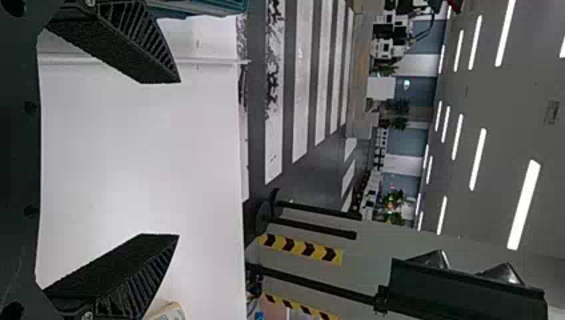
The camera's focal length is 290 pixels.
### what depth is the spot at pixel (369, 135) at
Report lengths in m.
6.642 metres

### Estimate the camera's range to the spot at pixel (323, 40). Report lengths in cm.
392.2 centimetres

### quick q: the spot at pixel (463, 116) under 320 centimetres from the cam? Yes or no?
No

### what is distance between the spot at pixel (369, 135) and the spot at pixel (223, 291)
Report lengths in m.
6.363 metres

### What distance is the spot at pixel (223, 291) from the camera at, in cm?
71.6 centimetres

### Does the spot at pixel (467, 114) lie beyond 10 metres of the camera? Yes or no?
No

